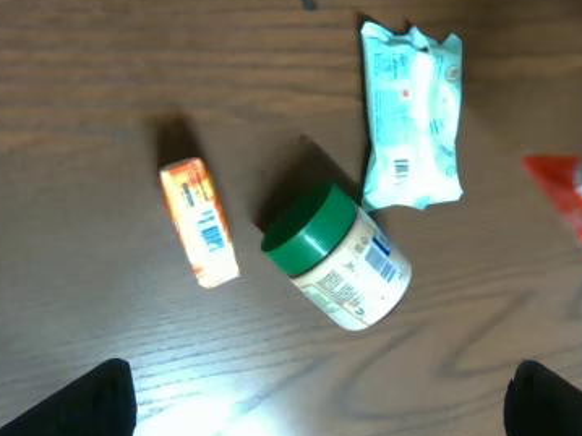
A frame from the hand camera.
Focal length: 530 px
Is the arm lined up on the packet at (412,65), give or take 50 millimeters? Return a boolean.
false
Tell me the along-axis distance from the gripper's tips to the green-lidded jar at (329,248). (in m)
0.204 meters
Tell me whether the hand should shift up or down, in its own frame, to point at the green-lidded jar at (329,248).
down
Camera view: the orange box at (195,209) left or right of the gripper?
left
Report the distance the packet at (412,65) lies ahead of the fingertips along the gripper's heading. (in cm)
31.0 centimeters
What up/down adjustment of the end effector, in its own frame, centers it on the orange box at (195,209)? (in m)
down: 0.065 meters
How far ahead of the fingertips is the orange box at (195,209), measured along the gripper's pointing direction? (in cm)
20.0 centimeters
